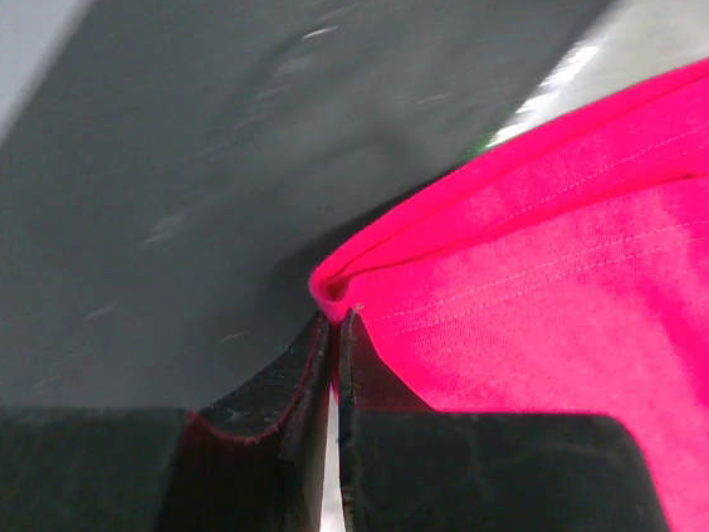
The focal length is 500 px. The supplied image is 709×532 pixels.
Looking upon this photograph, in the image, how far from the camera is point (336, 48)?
14.8cm

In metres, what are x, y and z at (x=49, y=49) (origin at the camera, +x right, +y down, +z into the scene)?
(-0.091, -0.064, 0.145)

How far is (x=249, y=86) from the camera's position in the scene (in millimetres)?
150

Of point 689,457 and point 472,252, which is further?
point 689,457

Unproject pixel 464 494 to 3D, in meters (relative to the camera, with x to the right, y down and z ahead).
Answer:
(0.007, 0.014, 0.031)

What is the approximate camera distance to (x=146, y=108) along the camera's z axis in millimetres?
150

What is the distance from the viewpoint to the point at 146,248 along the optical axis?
16.4 centimetres

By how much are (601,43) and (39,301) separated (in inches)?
8.05

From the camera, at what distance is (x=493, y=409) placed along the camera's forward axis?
0.17 meters

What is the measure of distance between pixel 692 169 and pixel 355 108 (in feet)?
0.37

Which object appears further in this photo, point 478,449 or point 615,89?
point 615,89

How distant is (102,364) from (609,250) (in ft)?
0.59

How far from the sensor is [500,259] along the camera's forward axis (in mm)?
161

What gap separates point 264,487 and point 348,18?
0.14m

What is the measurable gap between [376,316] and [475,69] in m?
0.08

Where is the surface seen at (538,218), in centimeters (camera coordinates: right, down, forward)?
(6.0, -1.6, 16.1)

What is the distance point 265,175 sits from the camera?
0.16 metres

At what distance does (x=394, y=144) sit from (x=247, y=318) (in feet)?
0.26

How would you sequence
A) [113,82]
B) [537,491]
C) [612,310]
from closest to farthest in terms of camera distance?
[537,491] → [113,82] → [612,310]

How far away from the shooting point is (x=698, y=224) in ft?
0.53

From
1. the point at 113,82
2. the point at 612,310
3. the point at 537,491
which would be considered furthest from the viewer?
the point at 612,310

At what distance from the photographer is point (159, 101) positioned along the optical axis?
0.15 m
